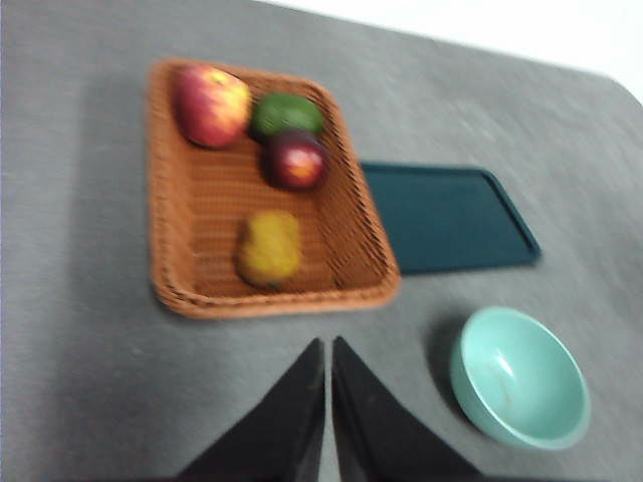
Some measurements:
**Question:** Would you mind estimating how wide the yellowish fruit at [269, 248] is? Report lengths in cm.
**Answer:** 5.1 centimetres.

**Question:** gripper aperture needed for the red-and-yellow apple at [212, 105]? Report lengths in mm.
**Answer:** 72 millimetres.

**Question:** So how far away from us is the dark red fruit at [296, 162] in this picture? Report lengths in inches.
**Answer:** 17.3 inches.

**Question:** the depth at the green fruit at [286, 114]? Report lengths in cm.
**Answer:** 47.3 centimetres.

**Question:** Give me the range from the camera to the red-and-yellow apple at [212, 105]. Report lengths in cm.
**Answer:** 43.1 centimetres.

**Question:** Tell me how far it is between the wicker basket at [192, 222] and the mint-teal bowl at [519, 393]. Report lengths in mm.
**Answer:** 344 millimetres.

